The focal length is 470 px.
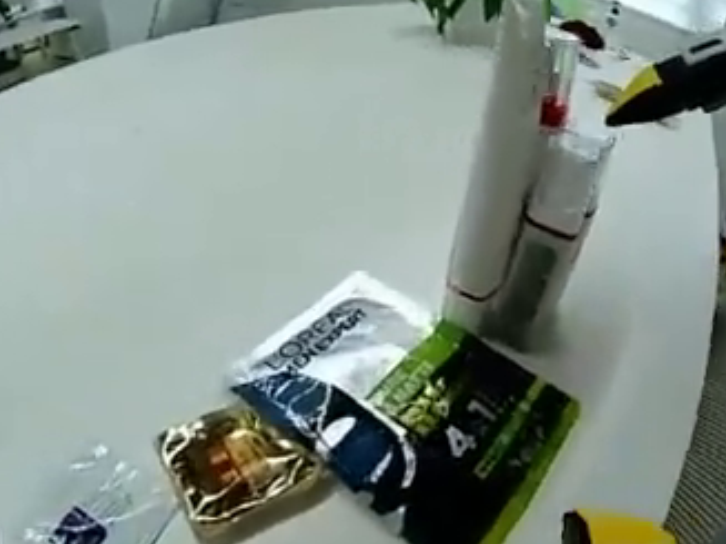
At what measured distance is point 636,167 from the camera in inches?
20.03

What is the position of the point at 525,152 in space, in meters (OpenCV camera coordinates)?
(0.073, -0.053, 0.195)

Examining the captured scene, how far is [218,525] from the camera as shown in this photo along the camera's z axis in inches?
6.57

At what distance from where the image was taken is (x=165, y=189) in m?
0.37

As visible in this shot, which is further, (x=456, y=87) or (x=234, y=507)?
(x=456, y=87)

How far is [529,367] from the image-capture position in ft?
0.83

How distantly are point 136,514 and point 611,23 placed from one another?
1942 millimetres

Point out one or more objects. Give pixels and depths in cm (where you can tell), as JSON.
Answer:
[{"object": "tall white tube", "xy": [500, 132], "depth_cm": 18.8}, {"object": "round white table", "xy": [134, 198], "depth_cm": 36.2}, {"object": "small clear packet", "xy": [89, 527]}]

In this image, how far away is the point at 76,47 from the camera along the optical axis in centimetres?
228.1

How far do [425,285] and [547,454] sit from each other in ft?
0.43

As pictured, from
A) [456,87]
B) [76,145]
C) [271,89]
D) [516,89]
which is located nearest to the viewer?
[516,89]

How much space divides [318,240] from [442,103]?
36.1 cm

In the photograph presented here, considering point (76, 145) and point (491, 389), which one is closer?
point (491, 389)

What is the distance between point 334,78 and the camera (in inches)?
25.53

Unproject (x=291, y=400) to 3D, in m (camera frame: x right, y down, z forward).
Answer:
(-0.034, 0.062, 0.220)

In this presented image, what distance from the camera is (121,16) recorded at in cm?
218.4

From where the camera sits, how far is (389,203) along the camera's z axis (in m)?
0.37

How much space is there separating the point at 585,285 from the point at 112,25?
2.82 meters
